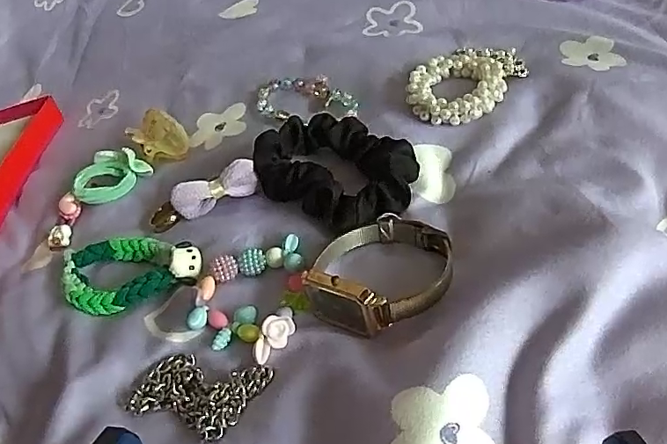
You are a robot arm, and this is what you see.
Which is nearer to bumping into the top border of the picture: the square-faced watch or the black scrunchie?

the black scrunchie

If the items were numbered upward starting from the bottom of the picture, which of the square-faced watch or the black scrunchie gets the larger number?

the black scrunchie

